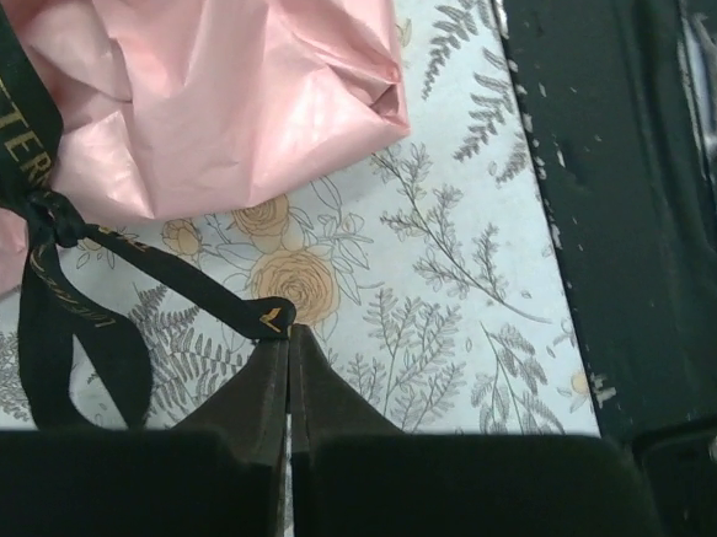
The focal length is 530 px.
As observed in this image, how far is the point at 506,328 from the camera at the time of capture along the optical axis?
24.7 centimetres

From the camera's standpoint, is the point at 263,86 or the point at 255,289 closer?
the point at 263,86

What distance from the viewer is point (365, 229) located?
0.772ft

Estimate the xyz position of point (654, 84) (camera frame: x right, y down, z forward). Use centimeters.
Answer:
(11.4, -7.2, 21.7)

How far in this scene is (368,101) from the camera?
0.191 meters

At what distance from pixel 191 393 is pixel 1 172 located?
0.464 ft

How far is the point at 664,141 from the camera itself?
0.223m

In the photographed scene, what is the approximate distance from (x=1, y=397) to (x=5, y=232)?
4.53 inches

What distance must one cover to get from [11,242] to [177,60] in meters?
0.110

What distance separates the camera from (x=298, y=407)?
8.7 centimetres

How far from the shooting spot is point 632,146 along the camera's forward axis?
22.4cm

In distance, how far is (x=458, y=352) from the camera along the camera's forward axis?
25.1cm

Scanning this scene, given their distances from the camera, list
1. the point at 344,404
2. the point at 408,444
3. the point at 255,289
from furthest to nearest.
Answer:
the point at 255,289, the point at 344,404, the point at 408,444

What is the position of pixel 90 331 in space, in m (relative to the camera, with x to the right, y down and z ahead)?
(-0.127, 0.030, 0.238)

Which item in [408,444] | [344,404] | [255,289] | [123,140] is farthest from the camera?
[255,289]

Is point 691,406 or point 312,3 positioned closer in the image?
point 312,3

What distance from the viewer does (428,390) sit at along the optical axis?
0.256 meters

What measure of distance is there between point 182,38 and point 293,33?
0.037m

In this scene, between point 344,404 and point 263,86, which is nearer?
point 344,404

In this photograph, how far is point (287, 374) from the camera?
10.3cm

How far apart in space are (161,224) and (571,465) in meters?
0.229

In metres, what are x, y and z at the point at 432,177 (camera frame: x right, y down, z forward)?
(0.030, -0.039, 0.229)

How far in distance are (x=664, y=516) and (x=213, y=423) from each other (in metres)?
0.260
